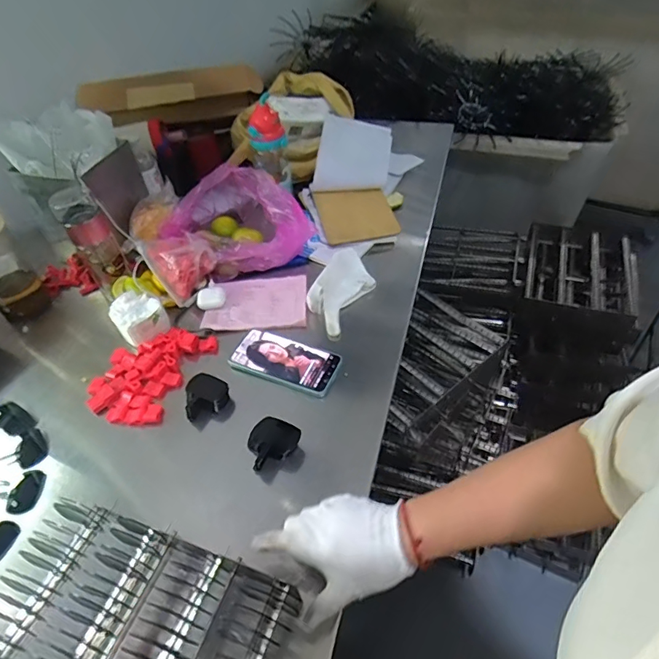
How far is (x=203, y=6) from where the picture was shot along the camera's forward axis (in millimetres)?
1515

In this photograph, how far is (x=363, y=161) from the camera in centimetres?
102.8

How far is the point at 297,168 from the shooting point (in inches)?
39.20

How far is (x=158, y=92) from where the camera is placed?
100.3 centimetres

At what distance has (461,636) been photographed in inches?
45.87

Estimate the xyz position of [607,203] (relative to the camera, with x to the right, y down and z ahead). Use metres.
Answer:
(1.160, -0.527, 1.978)

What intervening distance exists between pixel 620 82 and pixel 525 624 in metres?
1.48

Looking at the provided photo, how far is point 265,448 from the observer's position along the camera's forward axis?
60.5 cm

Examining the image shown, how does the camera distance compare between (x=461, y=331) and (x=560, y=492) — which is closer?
(x=560, y=492)

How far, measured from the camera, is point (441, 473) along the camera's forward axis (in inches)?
39.87

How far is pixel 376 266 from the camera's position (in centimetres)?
153.9

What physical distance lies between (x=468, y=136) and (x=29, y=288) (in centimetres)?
111.2

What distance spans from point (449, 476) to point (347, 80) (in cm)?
132.1

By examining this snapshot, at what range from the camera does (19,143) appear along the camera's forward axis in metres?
0.80

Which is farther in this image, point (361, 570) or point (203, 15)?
point (203, 15)

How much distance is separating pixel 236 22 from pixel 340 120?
0.85m

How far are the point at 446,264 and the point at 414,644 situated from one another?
0.97 meters

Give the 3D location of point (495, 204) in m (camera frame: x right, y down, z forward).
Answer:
(0.550, -0.415, 1.574)

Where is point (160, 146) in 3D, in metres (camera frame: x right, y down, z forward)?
(-0.351, -0.380, 0.983)

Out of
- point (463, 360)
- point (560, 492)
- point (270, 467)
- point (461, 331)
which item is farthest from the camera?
point (461, 331)

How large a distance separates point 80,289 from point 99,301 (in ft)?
0.17

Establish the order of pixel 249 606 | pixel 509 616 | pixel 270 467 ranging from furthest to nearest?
pixel 509 616 → pixel 270 467 → pixel 249 606
